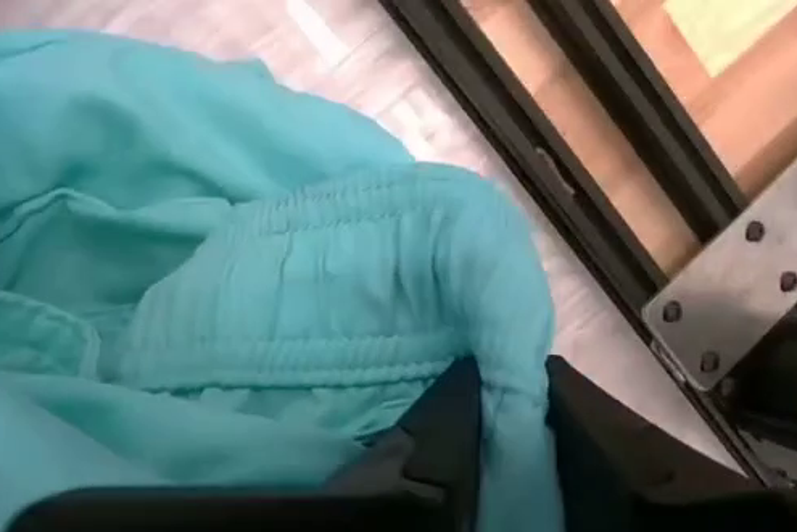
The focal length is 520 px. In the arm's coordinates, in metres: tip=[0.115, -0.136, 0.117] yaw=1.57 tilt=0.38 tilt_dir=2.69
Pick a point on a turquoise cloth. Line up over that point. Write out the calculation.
Turquoise cloth: at (119, 241)
Spot straight below the gripper: (508, 381)
Error right in the picture ≈ -0.106 m
Error up in the picture ≈ 0.034 m
Picture right, in the arm's axes = (cos(yaw), sin(yaw)) = (cos(1.57), sin(1.57)) = (0.001, 1.000)
Picture up, in the arm's axes = (-sin(yaw), cos(yaw)) = (-1.000, 0.001)
Move = error right × picture right + error up × picture up = -0.106 × (0.001, 1.000) + 0.034 × (-1.000, 0.001) = (-0.034, -0.106) m
New position = tip + move = (0.115, -0.136) + (-0.034, -0.106) = (0.081, -0.242) m
Distance to move = √((-0.034)² + (-0.106)²) = 0.111 m
Lined up already (within 0.02 m)? 0.111 ≥ 0.02, so no
